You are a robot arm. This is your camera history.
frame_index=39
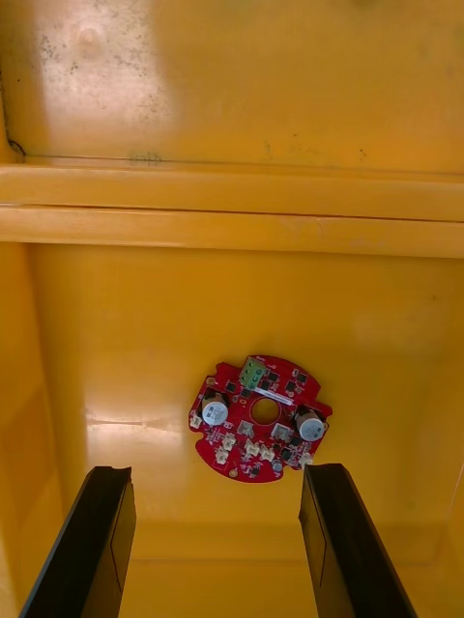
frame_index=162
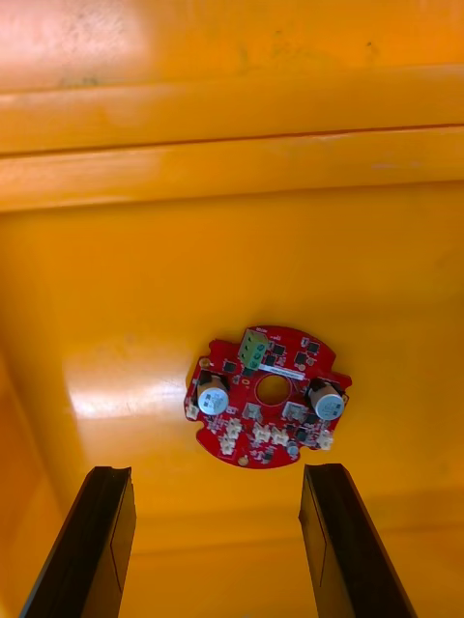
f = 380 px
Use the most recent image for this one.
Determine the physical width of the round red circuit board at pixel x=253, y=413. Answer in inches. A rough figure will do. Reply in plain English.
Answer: The real width of the round red circuit board at pixel x=253, y=413 is roughly 3 inches.
